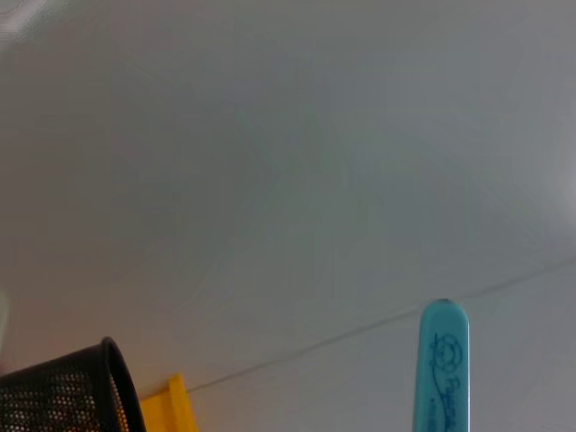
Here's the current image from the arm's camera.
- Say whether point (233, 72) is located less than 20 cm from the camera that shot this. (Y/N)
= N
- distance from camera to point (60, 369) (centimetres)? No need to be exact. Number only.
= 27
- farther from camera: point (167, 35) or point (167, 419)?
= point (167, 419)
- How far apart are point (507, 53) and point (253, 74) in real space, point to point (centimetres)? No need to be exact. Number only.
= 19
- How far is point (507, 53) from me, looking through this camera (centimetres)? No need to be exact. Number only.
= 42
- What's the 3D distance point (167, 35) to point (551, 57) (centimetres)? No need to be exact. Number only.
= 28
